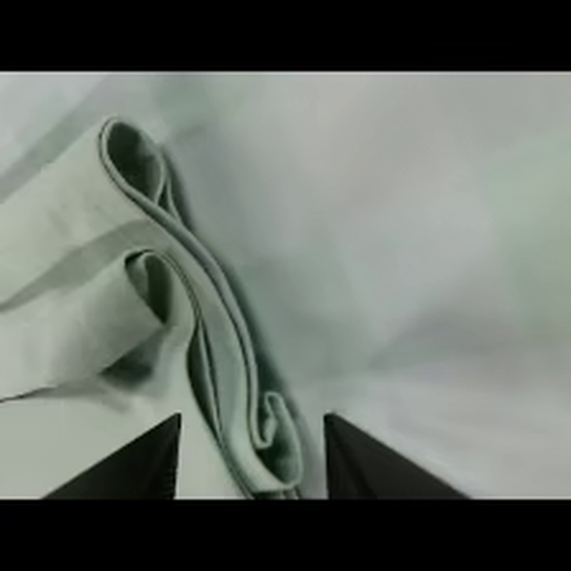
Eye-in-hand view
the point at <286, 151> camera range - 0.169 meters.
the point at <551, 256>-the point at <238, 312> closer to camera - The point at <551, 256>.
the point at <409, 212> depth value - 0.153 meters.
